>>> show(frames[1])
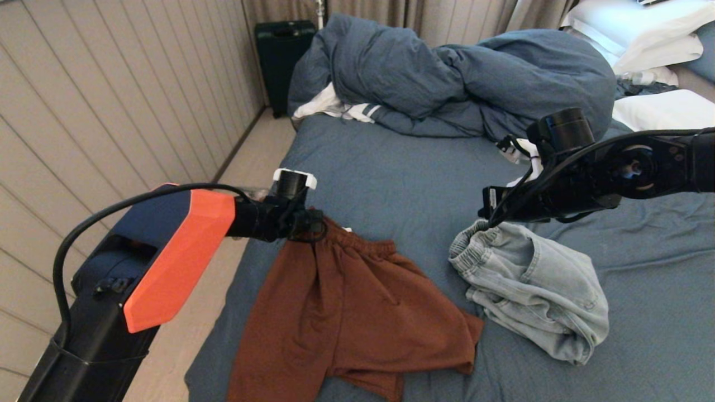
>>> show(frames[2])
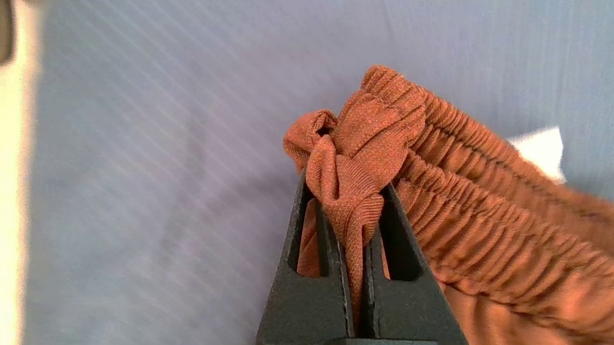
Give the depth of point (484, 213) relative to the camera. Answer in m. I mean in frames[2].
0.149
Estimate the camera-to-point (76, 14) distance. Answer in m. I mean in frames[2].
0.186
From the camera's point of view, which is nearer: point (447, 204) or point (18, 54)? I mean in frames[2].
point (447, 204)
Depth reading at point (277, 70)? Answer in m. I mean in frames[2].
0.189
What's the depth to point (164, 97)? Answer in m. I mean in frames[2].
0.183
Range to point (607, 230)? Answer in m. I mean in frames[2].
0.166
